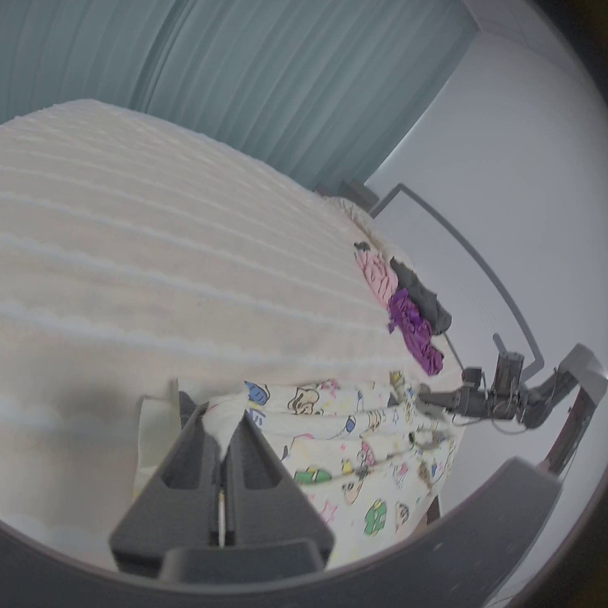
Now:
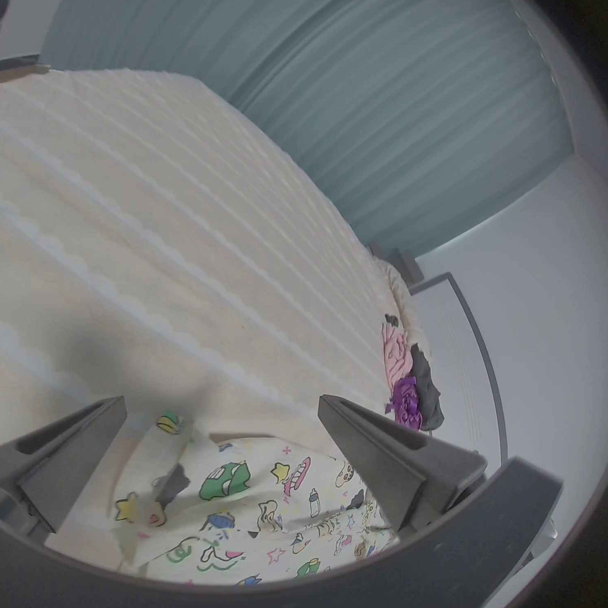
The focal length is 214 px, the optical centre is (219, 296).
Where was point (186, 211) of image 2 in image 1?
[106, 220]
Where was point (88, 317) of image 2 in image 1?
[37, 349]
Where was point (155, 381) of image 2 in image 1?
[121, 385]
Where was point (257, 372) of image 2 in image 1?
[230, 340]
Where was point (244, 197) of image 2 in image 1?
[164, 186]
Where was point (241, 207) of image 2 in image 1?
[163, 196]
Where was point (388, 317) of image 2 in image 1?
[357, 245]
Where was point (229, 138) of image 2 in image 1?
[135, 140]
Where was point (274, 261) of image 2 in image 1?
[214, 232]
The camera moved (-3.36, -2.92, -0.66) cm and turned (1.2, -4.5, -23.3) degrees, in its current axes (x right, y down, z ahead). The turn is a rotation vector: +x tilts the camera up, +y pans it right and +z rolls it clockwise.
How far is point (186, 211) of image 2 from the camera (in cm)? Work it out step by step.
Match in image 1: (106, 220)
Lens distortion: too large to triangulate
Depth ≈ 26.8 cm
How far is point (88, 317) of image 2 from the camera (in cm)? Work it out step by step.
Match in image 1: (37, 349)
Lens distortion: too large to triangulate
Depth ≈ 14.6 cm
